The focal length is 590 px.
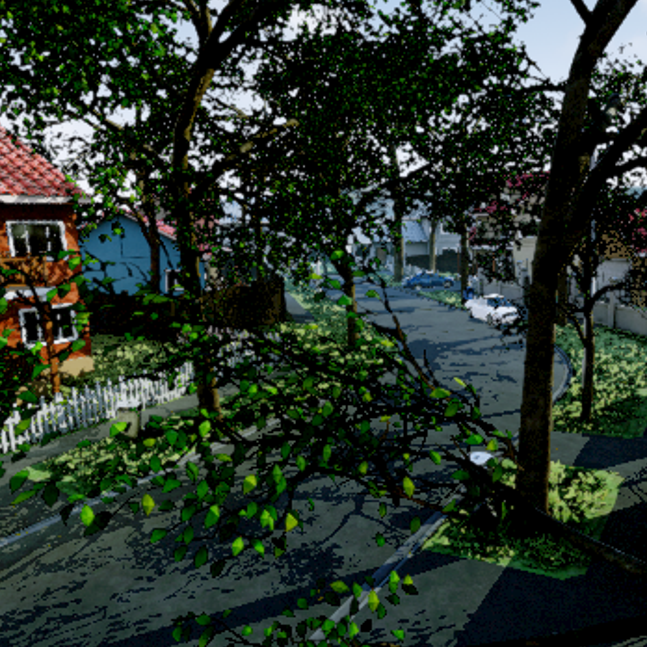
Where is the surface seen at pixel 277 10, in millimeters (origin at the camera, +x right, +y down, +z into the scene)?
(-1163, -8883, 17333)

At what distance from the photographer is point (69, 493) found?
44.9 feet

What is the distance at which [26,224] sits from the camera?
21971 millimetres

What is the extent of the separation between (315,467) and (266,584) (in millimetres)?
8319

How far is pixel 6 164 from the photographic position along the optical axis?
22361 mm

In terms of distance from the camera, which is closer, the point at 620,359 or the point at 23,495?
the point at 23,495

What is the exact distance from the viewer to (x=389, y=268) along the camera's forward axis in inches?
2840

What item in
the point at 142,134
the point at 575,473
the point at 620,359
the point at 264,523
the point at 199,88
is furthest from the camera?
the point at 620,359

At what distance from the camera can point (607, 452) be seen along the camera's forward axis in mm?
13486

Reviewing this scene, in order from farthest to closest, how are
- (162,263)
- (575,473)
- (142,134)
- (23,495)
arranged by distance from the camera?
(162,263) > (142,134) > (575,473) > (23,495)

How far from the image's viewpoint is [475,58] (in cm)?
1123

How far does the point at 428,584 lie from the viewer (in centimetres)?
913

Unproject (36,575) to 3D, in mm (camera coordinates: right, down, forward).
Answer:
(-4719, 4235, 10502)

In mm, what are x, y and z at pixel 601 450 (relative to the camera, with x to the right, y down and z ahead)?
(6767, 3084, 13636)

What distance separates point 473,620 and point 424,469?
5522 millimetres

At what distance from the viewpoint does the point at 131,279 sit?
41.1 m

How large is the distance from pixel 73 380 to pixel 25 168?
25.5 ft

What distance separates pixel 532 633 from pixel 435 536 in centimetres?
305

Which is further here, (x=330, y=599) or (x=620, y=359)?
(x=620, y=359)

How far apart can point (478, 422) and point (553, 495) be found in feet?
35.4

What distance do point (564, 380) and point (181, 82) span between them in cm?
1764

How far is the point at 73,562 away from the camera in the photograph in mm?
10819

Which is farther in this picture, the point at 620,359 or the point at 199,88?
the point at 620,359
